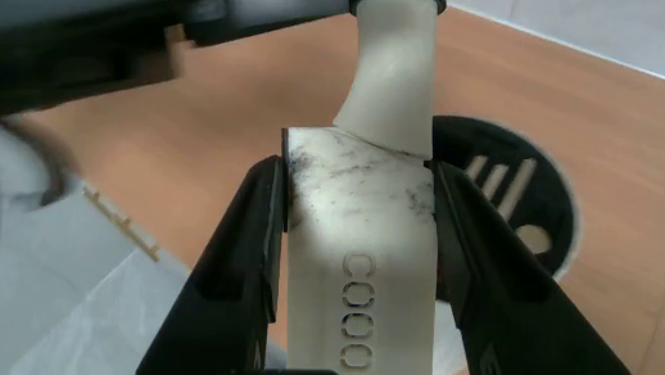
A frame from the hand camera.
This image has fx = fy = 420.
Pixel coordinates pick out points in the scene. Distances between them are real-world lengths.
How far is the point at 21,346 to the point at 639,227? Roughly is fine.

57 inches

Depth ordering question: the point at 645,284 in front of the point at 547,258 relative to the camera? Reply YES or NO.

NO

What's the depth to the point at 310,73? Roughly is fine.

25 inches

